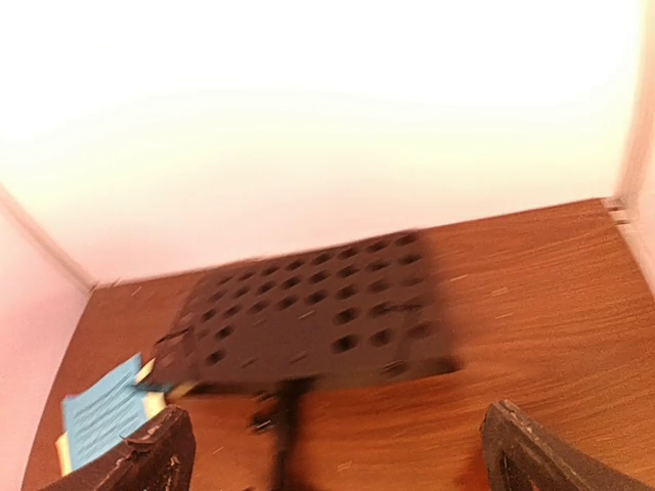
Along the camera's viewing axis, pixel <231, 437> is 0.385 m out.
From the lens, pixel <293, 451> is about 0.352 m away.
The actual distance between pixel <576, 172> and pixel <63, 67> is close to 0.772 m.
Seen from the camera, pixel <620, 357> lies at a depth of 0.283 m.
From pixel <620, 357> to pixel <429, 133> it is 0.359 m.
The distance separating pixel <61, 89> and pixel <293, 451> is roughly 0.613 m.
As far as I can tell, pixel <63, 67> is 0.364 m from the camera.
The image puts pixel <576, 172> at a depth of 0.410 m.
